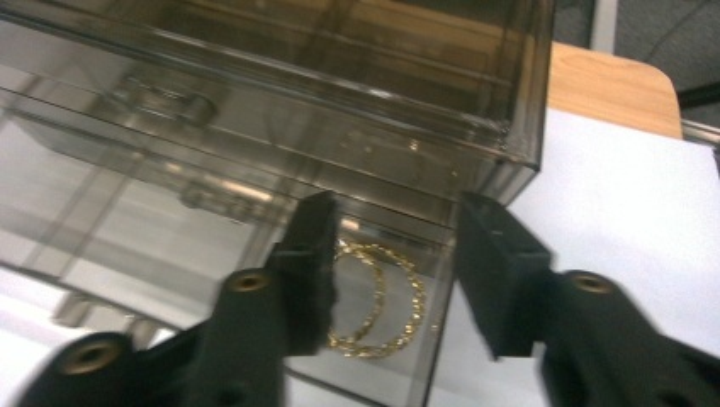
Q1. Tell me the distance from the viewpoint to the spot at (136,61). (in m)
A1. 0.117 meters

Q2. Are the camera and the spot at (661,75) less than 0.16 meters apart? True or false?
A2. False

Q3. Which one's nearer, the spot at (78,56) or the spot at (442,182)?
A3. The spot at (442,182)

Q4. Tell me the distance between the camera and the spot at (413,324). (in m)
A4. 0.177 meters

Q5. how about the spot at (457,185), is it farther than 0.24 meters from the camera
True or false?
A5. False

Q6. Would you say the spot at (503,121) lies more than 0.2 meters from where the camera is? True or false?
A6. False

